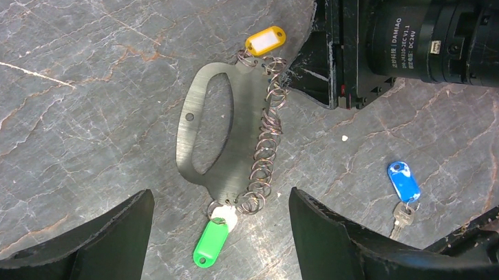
Question: To pan the camera from the yellow-capped key located at x=268, y=39 toward the blue key located at x=401, y=176, which way should it not turn, left or right?
Answer: left

Question: Suppose the blue key located at x=401, y=176 is moved to where the yellow-capped key located at x=268, y=39 now sits. Which way does it go in the image, left or right?
Answer: left

